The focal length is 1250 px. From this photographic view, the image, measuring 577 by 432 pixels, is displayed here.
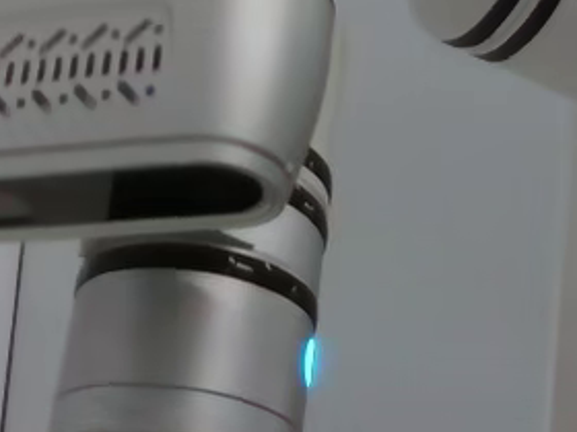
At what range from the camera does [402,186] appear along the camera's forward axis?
0.913 m

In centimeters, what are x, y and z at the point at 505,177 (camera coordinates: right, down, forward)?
(15.8, -2.8, 90.6)

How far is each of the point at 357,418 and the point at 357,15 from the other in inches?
11.68

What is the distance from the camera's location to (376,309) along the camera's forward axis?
2.962 ft

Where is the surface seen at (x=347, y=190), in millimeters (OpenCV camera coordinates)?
(43, -19, 918)

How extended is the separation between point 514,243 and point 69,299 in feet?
1.082

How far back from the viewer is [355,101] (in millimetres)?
926

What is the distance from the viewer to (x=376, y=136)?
92.0cm

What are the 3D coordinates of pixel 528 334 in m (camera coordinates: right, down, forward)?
(0.173, 0.085, 0.892)

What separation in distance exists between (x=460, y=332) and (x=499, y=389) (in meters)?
0.050

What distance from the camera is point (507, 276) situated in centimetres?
89.6

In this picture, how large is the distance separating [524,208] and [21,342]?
15.01 inches

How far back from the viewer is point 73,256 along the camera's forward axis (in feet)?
3.093

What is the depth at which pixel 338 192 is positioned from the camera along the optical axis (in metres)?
0.918

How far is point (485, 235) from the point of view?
90.2 centimetres

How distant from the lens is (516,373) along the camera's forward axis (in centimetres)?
88.7

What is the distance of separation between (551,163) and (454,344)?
150 mm
